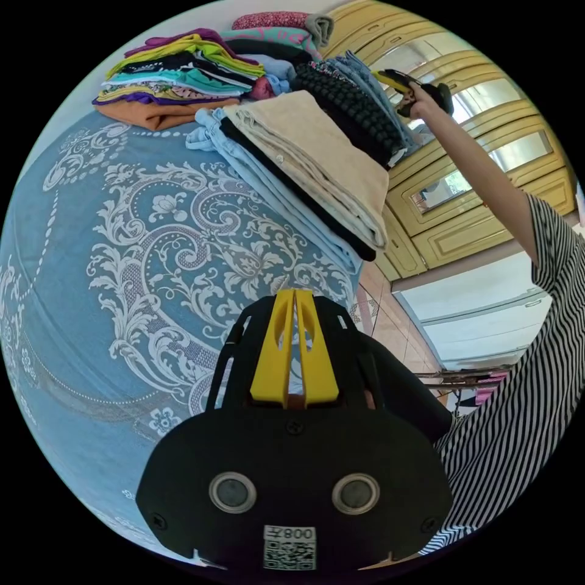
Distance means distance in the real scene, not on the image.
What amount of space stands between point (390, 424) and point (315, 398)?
3.1 centimetres

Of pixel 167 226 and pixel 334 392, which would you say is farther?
pixel 167 226

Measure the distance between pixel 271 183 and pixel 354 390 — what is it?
459mm

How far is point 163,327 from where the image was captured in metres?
0.24

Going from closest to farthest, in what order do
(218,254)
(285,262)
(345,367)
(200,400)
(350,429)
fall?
(350,429) < (345,367) < (200,400) < (218,254) < (285,262)

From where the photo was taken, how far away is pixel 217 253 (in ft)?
1.03

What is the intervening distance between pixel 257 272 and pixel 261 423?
0.32 m

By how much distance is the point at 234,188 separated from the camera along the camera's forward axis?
362mm

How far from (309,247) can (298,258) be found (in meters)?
0.05

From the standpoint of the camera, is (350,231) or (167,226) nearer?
(167,226)

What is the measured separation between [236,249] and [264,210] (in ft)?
0.45

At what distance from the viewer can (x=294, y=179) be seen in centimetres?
34.3

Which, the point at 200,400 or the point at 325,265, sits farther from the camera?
the point at 325,265

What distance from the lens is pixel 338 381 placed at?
66 millimetres

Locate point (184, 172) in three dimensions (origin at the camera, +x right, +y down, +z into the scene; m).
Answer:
(-0.277, -0.313, 0.301)

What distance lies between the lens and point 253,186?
0.38 meters

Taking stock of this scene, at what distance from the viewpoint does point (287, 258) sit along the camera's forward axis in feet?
1.29

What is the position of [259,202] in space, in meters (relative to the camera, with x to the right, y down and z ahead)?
(-0.091, -0.241, 0.388)

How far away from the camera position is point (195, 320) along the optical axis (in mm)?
271

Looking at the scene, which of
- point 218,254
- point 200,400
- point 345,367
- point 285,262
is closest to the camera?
point 345,367

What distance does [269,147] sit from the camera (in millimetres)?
292

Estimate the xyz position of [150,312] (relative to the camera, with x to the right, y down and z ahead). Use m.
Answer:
(-0.252, 0.025, 0.234)

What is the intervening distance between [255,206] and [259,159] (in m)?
0.12
